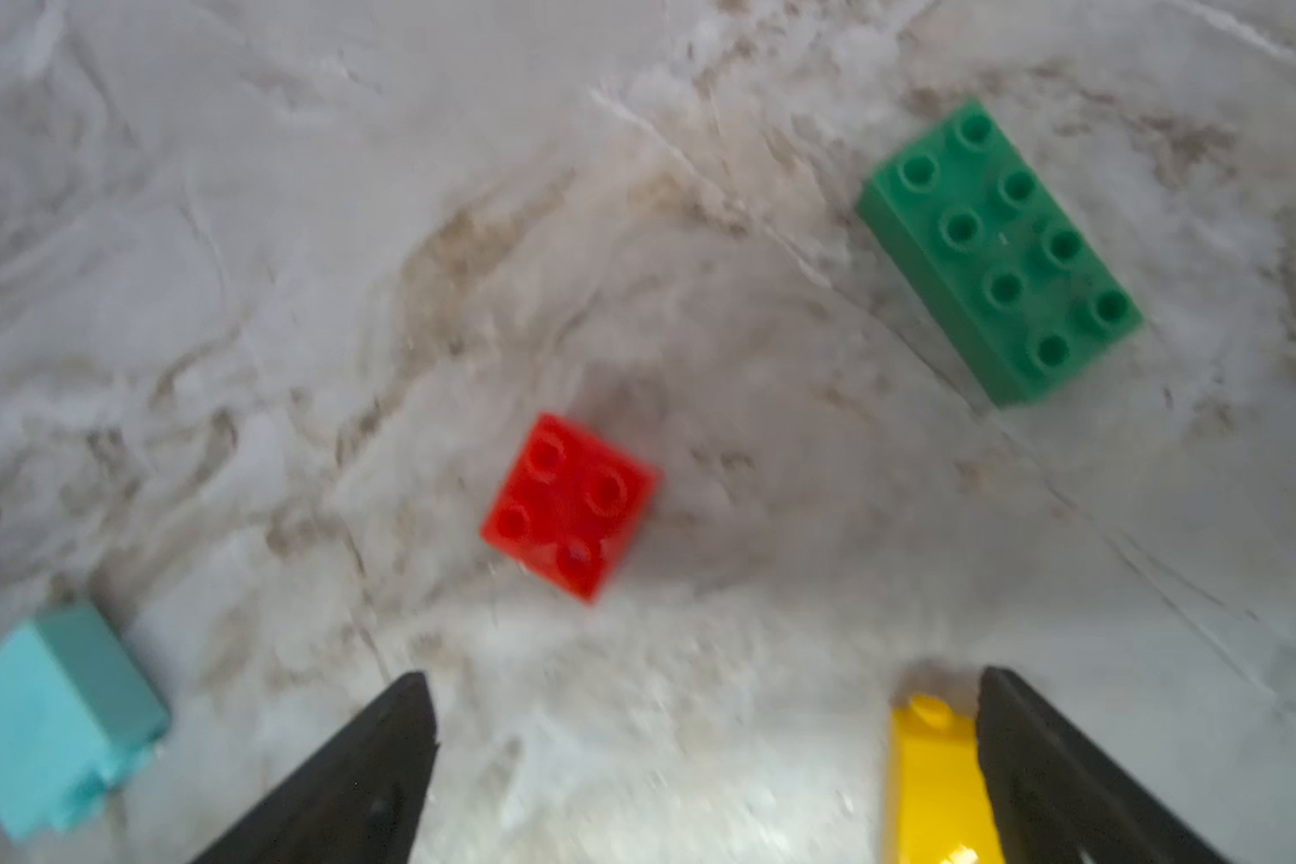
- If you numbered the red four-stud brick seen at x=571, y=505 and the green eight-stud brick seen at x=1002, y=250 from left to right, which would get number 1: the red four-stud brick seen at x=571, y=505 or the green eight-stud brick seen at x=1002, y=250?
[A] the green eight-stud brick
[B] the red four-stud brick
- [B] the red four-stud brick
- If some code reports x(the yellow brick seen at x=936, y=790) > x(the red four-stud brick seen at x=571, y=505) for this photo, which way across the image, left or right, does its x-axis run?
[A] right
[B] left
- [A] right
- From the middle of the image, which direction, left or right, should a sideways sweep go so that it reaches the border having never met the yellow brick seen at x=936, y=790?
[A] right
[B] left
- [B] left
